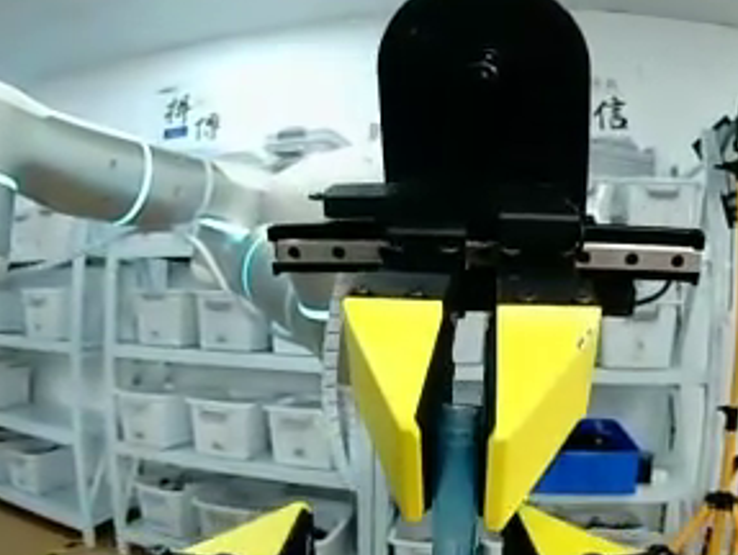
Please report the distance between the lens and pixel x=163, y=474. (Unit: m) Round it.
Approx. 2.3 meters.
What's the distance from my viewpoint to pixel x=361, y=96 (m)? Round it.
Approx. 2.5 meters.
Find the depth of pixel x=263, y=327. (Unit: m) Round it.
Approx. 2.1 meters.
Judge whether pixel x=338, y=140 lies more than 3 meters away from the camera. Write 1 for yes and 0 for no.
0
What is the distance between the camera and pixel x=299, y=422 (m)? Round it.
Approx. 1.9 meters.
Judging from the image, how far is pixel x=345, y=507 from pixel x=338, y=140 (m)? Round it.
Approx. 1.4 meters.
